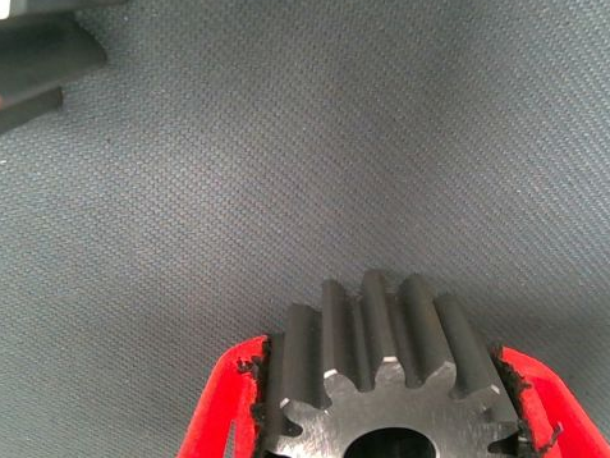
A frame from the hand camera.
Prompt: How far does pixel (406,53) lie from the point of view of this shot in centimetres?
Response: The z-distance from the camera to pixel (406,53) is 7.7 cm.

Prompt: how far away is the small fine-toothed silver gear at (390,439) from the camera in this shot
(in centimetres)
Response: Measured from the camera, the small fine-toothed silver gear at (390,439) is 8.4 cm away.

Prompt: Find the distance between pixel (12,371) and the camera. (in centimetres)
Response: The depth of pixel (12,371) is 10.6 cm.

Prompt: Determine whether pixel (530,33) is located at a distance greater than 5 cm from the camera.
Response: Yes.

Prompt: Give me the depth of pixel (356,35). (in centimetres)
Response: The distance from the camera to pixel (356,35) is 7.6 cm.

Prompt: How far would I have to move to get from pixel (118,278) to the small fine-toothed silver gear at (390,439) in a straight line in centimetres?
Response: In the real scene, pixel (118,278) and the small fine-toothed silver gear at (390,439) are separated by 5.8 cm, point to point.

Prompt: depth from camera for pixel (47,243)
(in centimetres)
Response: The range from the camera to pixel (47,243) is 9.2 cm.

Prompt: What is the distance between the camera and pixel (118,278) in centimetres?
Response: In camera coordinates, pixel (118,278) has a depth of 9.5 cm.

